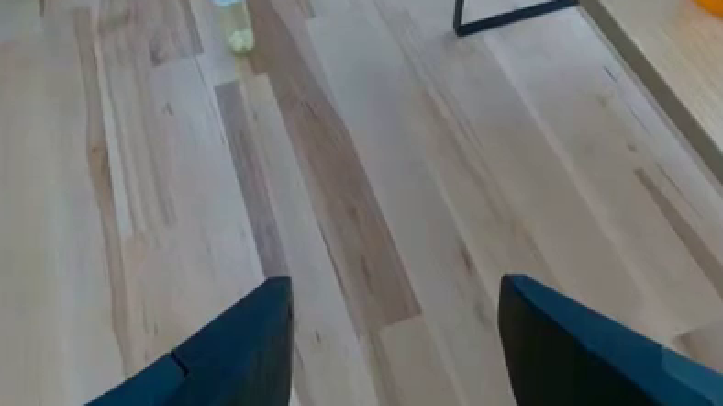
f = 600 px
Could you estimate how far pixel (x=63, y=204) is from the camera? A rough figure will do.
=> about 415 mm
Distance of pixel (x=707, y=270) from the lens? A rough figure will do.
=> about 380 mm
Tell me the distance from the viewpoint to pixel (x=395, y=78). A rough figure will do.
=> about 468 mm
